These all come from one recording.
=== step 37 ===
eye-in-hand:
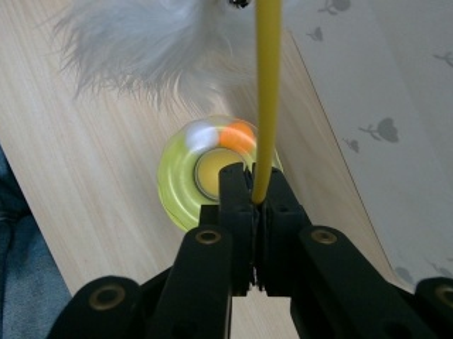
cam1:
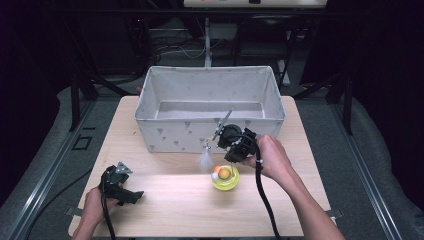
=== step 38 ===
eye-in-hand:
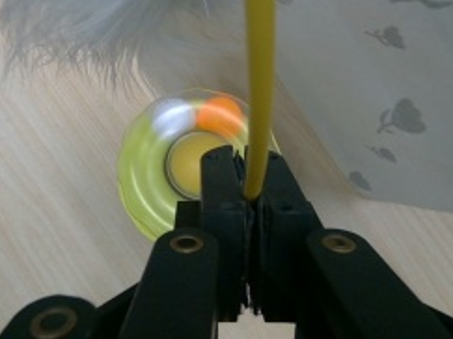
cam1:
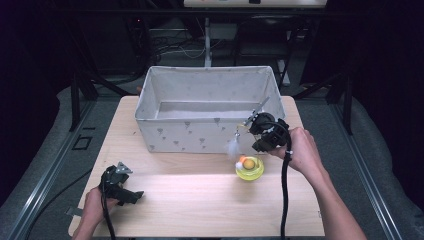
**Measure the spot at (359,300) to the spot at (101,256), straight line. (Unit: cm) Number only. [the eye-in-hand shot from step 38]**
25.7

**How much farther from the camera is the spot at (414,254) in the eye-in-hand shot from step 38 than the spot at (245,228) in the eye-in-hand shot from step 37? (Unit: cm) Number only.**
24.5

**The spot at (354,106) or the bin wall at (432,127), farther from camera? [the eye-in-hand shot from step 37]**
spot at (354,106)

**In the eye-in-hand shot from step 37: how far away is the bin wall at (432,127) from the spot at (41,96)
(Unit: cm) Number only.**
30.0

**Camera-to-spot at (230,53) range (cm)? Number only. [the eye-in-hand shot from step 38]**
30.4

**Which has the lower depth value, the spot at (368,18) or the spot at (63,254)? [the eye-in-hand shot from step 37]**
spot at (368,18)

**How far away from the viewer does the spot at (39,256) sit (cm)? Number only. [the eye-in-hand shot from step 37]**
29.8

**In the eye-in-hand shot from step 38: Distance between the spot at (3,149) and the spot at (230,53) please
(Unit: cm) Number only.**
18.0

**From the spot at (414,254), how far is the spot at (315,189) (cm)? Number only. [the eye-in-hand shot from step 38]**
9.5

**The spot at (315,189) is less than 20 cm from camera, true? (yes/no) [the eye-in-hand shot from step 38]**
no

